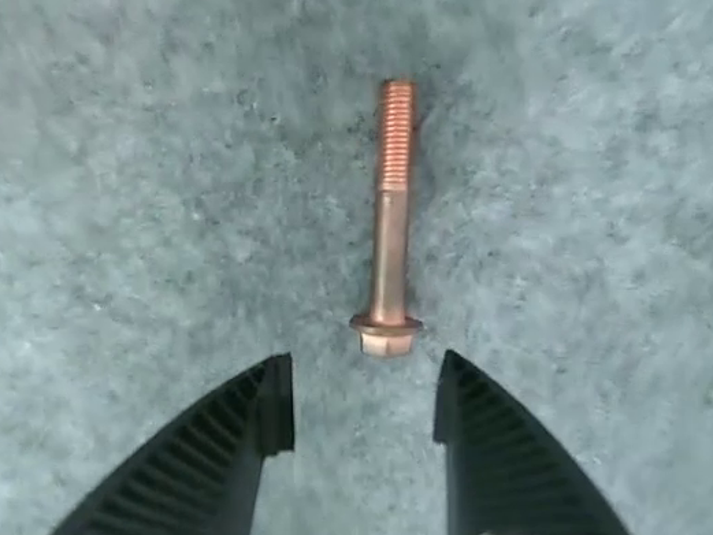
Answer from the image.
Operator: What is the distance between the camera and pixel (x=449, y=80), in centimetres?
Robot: 17.4 centimetres
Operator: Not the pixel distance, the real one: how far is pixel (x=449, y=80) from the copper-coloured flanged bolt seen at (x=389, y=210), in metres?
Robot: 0.040 metres
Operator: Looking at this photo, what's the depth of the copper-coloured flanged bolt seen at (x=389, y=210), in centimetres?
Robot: 17.1 centimetres
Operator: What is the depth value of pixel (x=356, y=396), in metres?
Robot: 0.188 metres
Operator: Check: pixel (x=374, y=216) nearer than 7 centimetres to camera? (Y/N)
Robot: N
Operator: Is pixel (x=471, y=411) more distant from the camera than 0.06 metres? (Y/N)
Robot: Y
